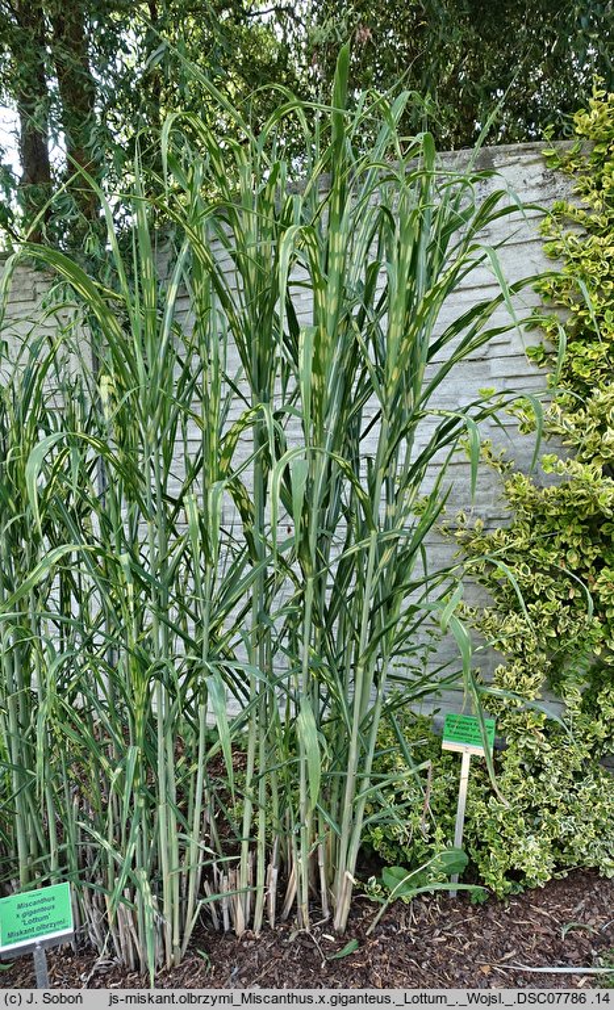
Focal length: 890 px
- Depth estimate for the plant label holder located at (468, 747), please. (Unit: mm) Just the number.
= 2388
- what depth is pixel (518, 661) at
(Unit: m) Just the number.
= 2.651
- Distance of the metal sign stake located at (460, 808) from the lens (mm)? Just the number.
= 2376
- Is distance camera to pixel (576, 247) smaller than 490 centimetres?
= Yes
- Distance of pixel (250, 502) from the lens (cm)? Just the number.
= 207.7
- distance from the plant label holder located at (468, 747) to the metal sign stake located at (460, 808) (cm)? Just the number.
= 16.0
